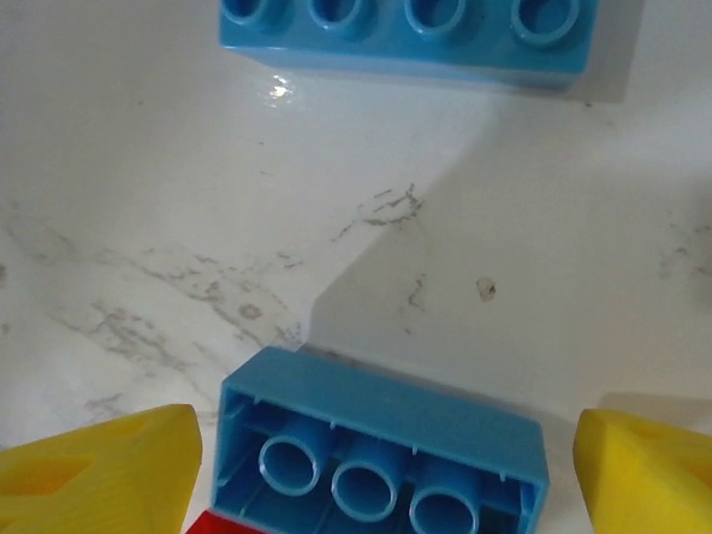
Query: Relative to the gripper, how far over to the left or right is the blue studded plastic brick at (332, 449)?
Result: 1.1 cm left
